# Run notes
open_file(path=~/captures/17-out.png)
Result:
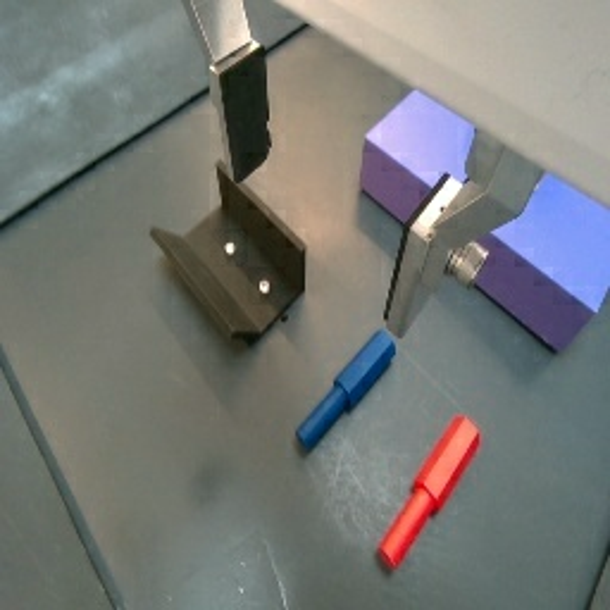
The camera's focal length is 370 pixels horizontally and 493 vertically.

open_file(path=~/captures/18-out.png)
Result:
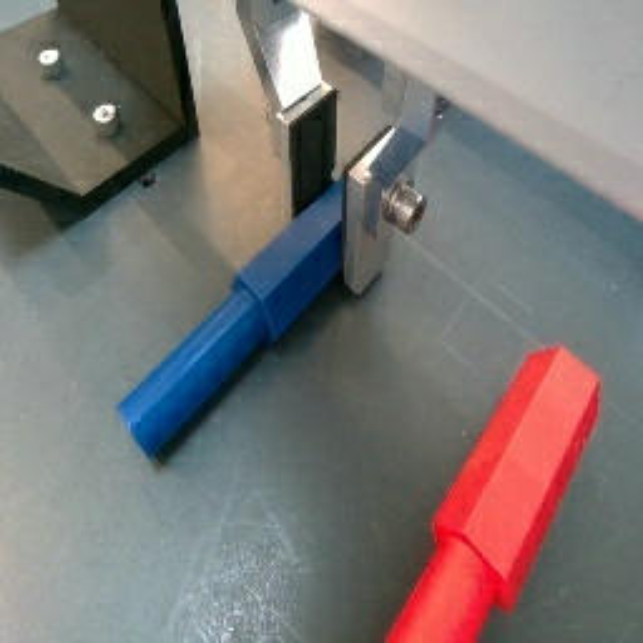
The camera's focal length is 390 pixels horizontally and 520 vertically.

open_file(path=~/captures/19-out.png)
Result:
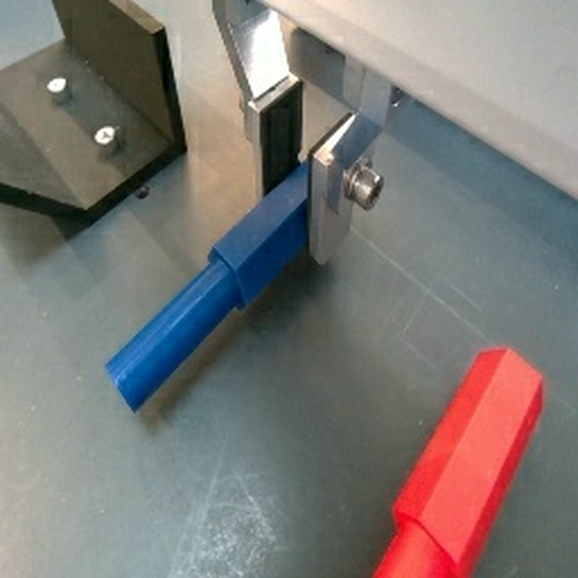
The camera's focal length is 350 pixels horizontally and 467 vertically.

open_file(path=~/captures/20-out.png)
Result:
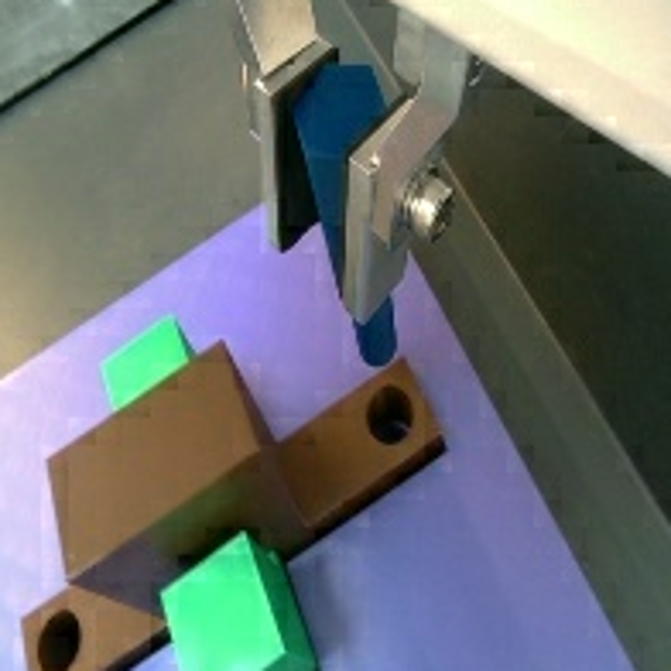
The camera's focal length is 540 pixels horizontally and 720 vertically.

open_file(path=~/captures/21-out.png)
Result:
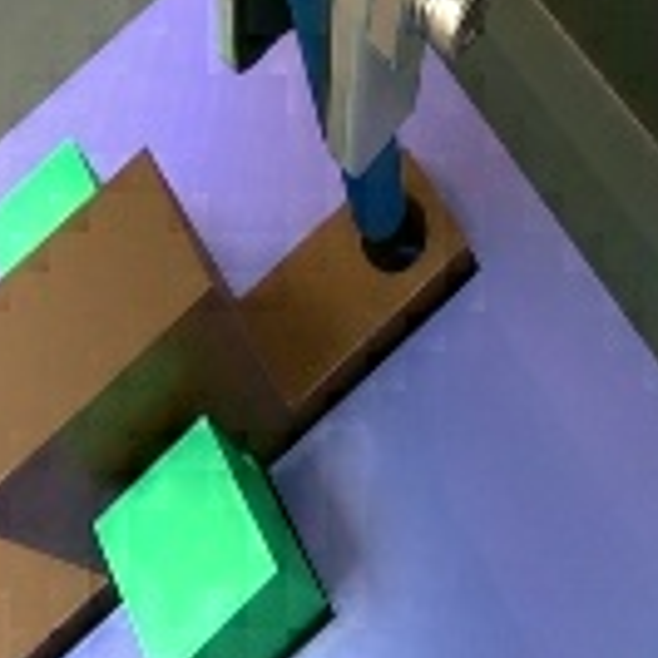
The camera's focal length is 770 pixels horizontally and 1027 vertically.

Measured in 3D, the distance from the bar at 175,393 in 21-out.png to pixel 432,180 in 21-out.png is 10 centimetres.
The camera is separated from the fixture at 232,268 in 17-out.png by 36 centimetres.
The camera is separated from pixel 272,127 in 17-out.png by 47 centimetres.
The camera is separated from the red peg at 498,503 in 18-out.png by 9 centimetres.
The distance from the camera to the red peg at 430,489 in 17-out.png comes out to 26 centimetres.
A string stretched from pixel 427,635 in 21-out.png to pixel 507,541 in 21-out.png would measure 3 centimetres.
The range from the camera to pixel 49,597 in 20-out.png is 22 centimetres.
